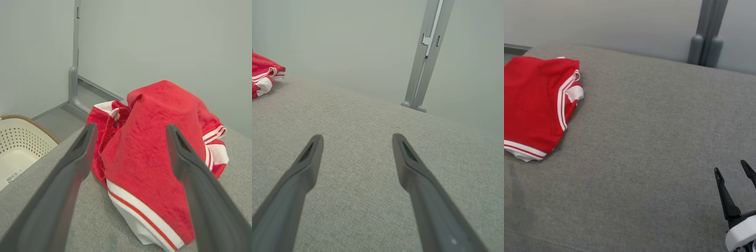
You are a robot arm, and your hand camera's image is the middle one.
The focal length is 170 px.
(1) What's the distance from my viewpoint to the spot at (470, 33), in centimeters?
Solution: around 57.1 cm
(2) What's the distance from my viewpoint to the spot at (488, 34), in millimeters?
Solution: around 559 mm
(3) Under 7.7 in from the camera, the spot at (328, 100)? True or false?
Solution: false
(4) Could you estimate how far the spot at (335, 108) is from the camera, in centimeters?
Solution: around 35.9 cm
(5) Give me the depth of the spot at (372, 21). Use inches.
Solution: around 25.7 in
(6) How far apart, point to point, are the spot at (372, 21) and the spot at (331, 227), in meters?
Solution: around 0.697 m
